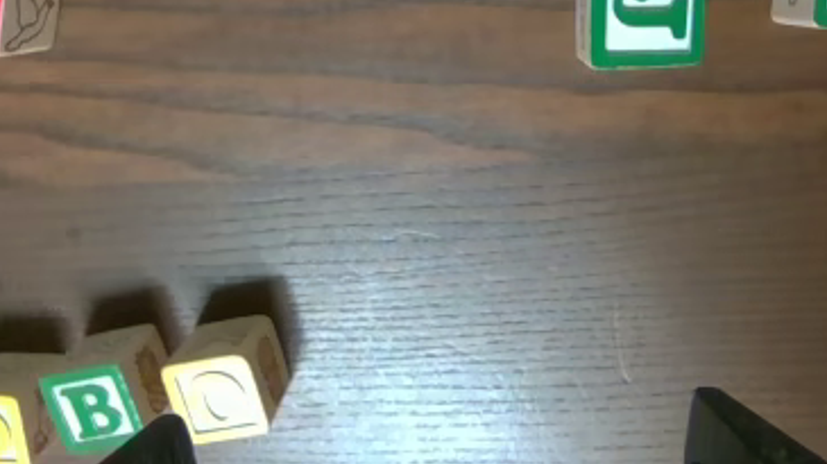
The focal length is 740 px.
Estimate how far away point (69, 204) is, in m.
0.257
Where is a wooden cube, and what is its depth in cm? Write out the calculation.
Location: (225, 374)
Edges: (168, 394), (286, 368)
Size in pixels = sqrt((286 - 168)**2 + (394 - 368)**2) = 121 px
Real size ~ 4.0 cm
Depth = focal length * real size / size in pixels = 740 * 4.0 / 121 = 24.5 cm
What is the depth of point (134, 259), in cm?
26.1
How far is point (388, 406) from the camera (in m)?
0.268
